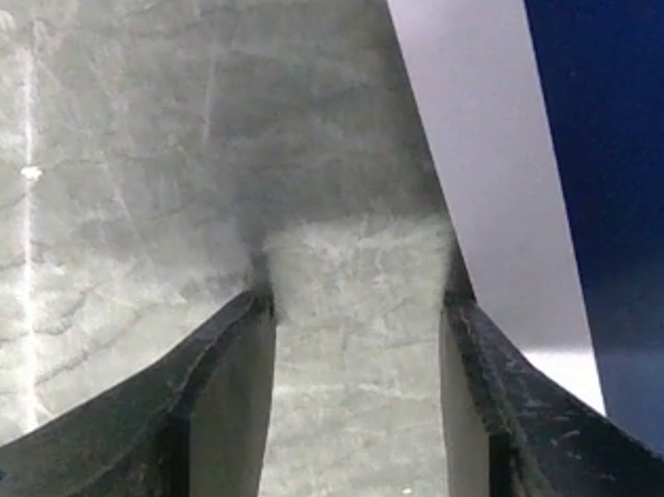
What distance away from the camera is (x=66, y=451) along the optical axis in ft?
0.274

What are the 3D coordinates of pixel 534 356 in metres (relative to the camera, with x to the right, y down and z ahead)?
(0.034, 0.018, 0.153)

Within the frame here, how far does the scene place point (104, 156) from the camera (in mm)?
133

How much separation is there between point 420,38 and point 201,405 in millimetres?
52

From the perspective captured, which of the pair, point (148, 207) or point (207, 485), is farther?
point (148, 207)

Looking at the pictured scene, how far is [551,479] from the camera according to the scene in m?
0.074

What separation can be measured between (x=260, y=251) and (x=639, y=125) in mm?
61

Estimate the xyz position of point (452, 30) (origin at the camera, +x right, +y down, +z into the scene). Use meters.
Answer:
(0.015, -0.028, 0.113)

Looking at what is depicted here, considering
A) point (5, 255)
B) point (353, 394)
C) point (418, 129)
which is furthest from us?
point (353, 394)

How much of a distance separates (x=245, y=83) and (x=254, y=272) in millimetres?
36

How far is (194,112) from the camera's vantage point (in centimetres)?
12.7

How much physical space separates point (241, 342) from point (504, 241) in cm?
4.2

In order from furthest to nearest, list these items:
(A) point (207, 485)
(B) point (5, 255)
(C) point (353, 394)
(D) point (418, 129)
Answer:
(C) point (353, 394) → (B) point (5, 255) → (D) point (418, 129) → (A) point (207, 485)

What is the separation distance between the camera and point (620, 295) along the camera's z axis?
14.3cm

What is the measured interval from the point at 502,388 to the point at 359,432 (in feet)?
0.266

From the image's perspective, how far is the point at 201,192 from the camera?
0.448 ft

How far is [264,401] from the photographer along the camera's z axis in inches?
5.97

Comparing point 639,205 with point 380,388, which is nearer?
point 639,205

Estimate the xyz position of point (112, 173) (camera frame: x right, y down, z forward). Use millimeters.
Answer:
(-32, -11, 135)

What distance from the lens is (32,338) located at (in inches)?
6.33

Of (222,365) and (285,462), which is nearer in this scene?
(222,365)

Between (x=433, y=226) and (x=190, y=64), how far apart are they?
44 millimetres

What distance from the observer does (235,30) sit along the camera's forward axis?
4.62 inches
